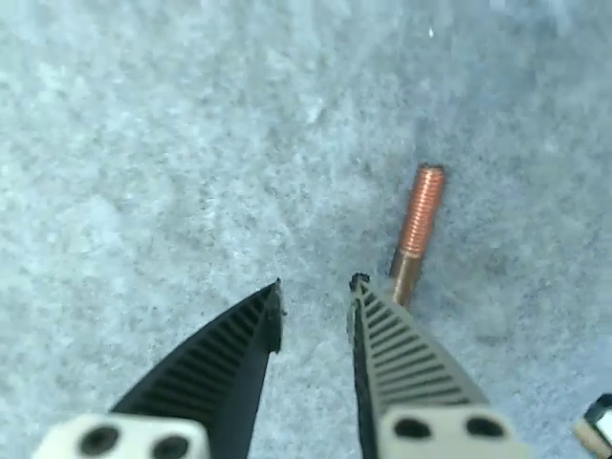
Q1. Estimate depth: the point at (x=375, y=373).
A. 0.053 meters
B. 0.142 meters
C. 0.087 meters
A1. C

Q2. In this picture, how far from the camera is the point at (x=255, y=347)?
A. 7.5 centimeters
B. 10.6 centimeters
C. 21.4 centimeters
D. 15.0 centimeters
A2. B

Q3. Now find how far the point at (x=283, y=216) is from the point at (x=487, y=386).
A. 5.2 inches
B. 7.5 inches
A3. A

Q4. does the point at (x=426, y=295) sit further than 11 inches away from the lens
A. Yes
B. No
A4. B

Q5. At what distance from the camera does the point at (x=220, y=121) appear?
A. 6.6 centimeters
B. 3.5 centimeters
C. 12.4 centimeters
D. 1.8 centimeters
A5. C

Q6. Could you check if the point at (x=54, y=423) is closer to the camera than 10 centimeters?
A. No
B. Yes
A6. A

